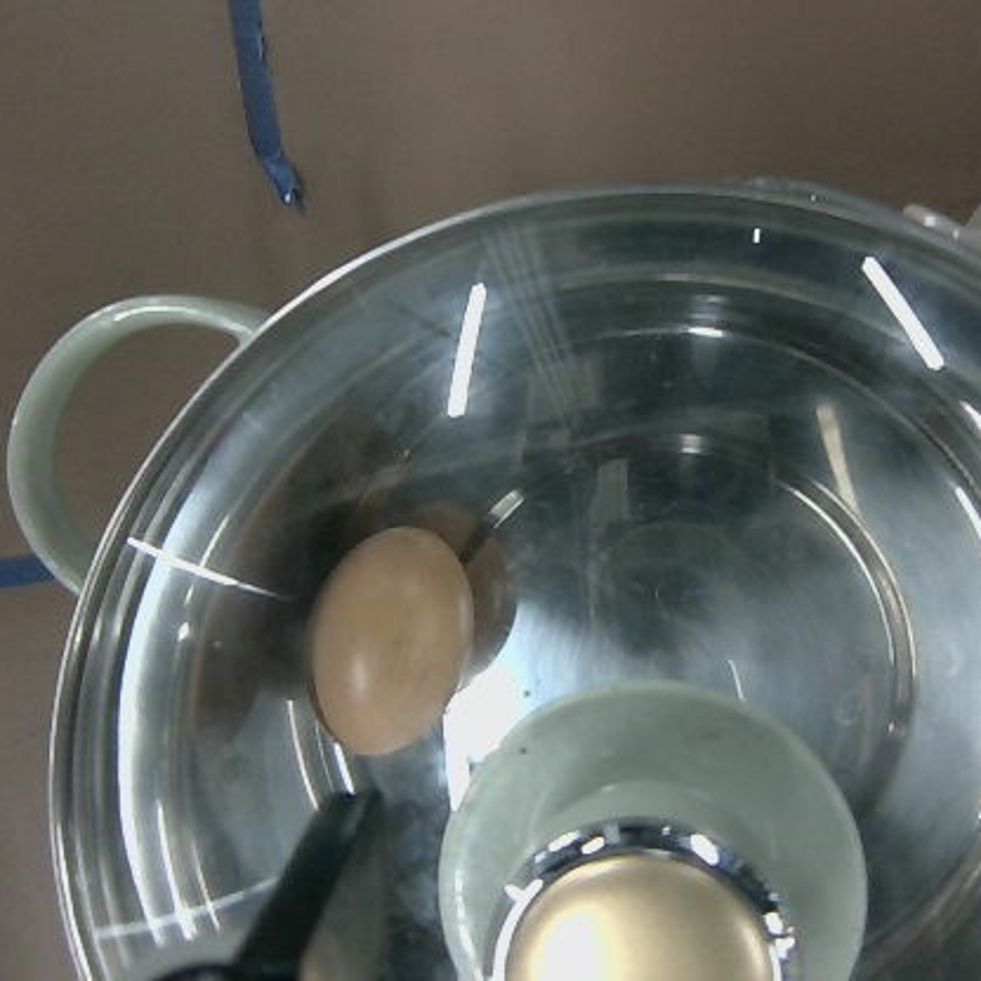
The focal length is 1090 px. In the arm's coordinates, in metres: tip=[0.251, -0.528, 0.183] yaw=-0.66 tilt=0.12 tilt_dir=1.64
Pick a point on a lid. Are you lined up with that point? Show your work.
Lid: at (758, 444)
Spot straight below the gripper: (708, 817)
Gap right in the picture ≈ 0.013 m
Gap up in the picture ≈ 0.050 m
Picture right, in the arm's axes = (cos(yaw), sin(yaw)) = (cos(-0.66), sin(-0.66)) = (0.790, -0.613)
Picture up, in the arm's axes = (-sin(yaw), cos(yaw)) = (0.613, 0.790)
Move = gap right × picture right + gap up × picture up = 0.013 × (0.790, -0.613) + 0.050 × (0.613, 0.790) = (0.041, 0.032) m
New position = tip + move = (0.251, -0.528) + (0.041, 0.032) = (0.292, -0.496) m
Length of the move = √(0.041² + 0.032²) = 0.052 m
Lined up (within 0.02 m)? 0.052 ≥ 0.02, so no
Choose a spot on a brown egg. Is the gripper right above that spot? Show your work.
Brown egg: at (392, 621)
Spot straight below the gripper: (708, 817)
Gap right in the picture ≈ -0.081 m
Gap up in the picture ≈ 0.008 m
Picture right, in the arm's axes = (cos(yaw), sin(yaw)) = (cos(-0.66), sin(-0.66)) = (0.790, -0.613)
Picture up, in the arm's axes = (-sin(yaw), cos(yaw)) = (0.613, 0.790)
Move = gap right × picture right + gap up × picture up = -0.081 × (0.790, -0.613) + 0.008 × (0.613, 0.790) = (-0.059, 0.056) m
New position = tip + move = (0.251, -0.528) + (-0.059, 0.056) = (0.192, -0.472) m
Length of the move = √((-0.059)² + 0.056²) = 0.081 m
Lined up (within 0.02 m)? 0.081 ≥ 0.02, so no
